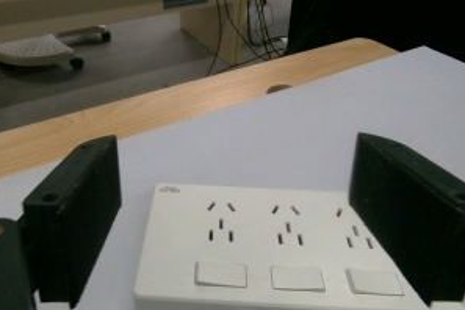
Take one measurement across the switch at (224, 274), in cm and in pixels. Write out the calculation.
True size ≈ 2.9 cm
Opposite edges: (195, 273), (245, 276)
Size in pixels = √((245 - 195)² + (276 - 273)²) = 50 px
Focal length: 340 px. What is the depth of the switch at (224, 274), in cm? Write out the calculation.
Distance from the camera = focal length × true size / size in pixels = 340 × 2.9 / 50 = 19.7 cm
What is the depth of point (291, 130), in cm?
33.7
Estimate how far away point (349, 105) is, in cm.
37.4
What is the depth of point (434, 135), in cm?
33.6
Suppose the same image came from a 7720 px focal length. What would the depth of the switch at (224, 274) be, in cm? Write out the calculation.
Distance from the camera = focal length × true size / size in pixels = 7720 × 2.9 / 50 = 447.8 cm
